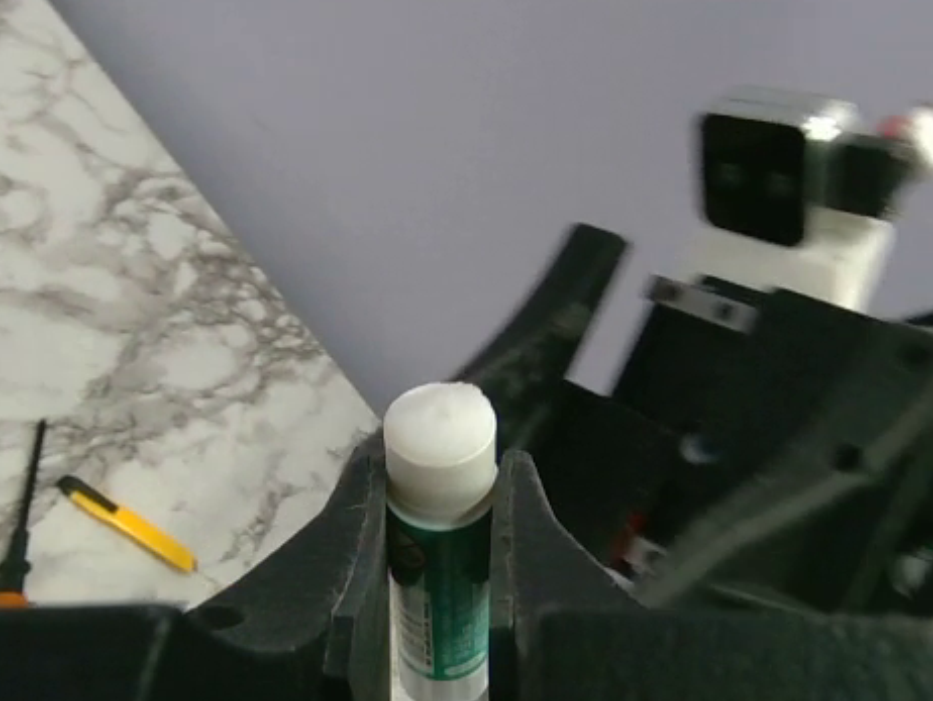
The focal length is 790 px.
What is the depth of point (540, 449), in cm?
26.0
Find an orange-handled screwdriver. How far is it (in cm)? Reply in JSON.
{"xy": [17, 568], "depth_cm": 44.5}
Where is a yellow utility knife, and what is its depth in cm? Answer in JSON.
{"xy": [87, 499], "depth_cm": 50.6}
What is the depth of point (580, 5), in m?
0.61
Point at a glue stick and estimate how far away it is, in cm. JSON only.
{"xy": [443, 427], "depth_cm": 11.9}
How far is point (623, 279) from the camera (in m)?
0.70
